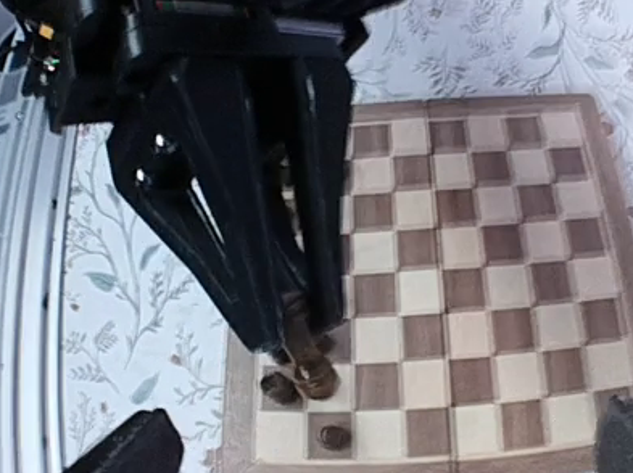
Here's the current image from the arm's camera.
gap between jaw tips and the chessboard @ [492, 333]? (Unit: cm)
The fingertips are 25.3 centimeters from the chessboard.
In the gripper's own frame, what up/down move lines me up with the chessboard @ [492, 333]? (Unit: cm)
Move the gripper 15.2 centimeters down.
